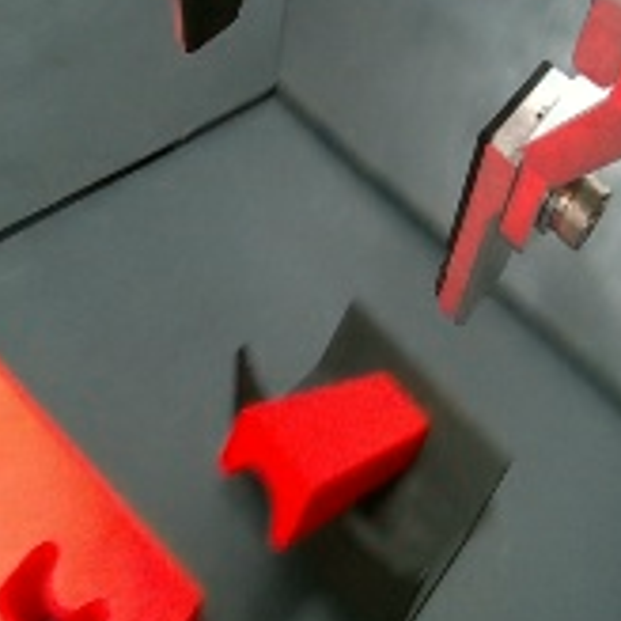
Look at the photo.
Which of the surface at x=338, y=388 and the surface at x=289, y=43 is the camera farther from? The surface at x=289, y=43
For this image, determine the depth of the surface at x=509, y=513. Around 36.6 cm
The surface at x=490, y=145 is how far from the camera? Around 10.9 cm
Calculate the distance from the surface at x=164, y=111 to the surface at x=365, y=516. Around 30.0 cm
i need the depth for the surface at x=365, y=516 Around 34.3 cm
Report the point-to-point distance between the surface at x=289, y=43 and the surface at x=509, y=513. Around 36.8 cm
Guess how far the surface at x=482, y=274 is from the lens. Around 13.0 cm
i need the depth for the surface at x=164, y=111 Around 48.8 cm
